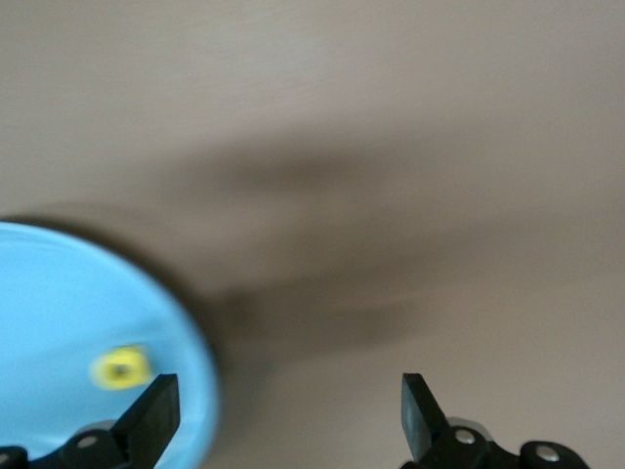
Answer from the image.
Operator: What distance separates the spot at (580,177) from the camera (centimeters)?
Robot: Its depth is about 21.7 cm.
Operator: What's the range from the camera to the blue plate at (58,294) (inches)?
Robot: It's 8.0 in away.
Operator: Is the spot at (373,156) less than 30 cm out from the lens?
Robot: yep
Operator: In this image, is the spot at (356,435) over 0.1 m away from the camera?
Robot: yep
